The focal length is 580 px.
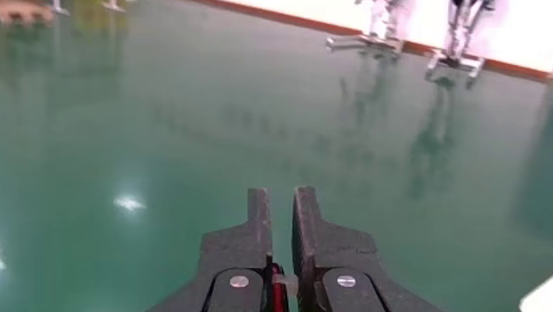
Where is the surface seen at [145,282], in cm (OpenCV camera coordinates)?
(-57.4, 55.4, 247.5)

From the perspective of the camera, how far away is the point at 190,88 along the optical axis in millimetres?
4905

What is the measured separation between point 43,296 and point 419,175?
2650 mm

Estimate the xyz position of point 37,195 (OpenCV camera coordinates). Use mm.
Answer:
(-1233, 207, 2926)

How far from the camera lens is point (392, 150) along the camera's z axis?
4.371 meters

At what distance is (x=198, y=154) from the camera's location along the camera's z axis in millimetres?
3746

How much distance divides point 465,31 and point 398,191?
4.690 meters

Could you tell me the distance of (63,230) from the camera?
2696 mm

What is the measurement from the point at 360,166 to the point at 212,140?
3.388 feet

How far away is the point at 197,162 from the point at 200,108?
97.9 cm

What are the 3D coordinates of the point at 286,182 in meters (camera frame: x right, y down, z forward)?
(0.057, 0.170, 3.582)

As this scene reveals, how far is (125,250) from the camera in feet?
8.716

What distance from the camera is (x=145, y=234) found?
110.72 inches

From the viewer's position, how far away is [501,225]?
3.537 metres

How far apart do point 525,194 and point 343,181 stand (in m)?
1.367

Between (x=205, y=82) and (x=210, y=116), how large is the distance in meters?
0.759

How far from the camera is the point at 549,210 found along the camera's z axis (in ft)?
12.816

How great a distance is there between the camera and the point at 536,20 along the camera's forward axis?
24.644 feet
